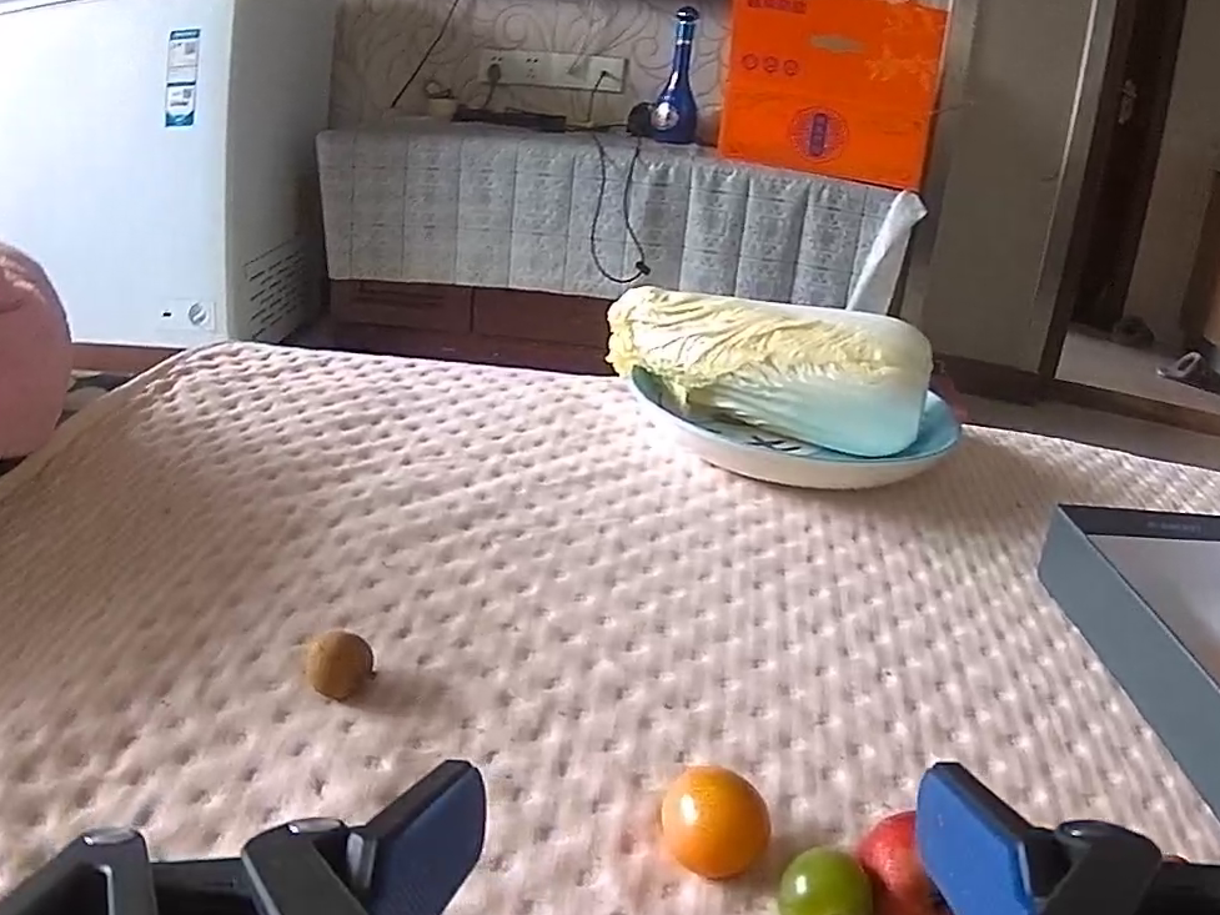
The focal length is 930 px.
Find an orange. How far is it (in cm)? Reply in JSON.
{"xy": [716, 818], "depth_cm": 26.1}
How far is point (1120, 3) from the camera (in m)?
1.805
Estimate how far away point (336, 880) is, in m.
0.089
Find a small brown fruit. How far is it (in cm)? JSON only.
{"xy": [334, 660], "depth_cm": 30.7}
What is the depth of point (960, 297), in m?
2.210
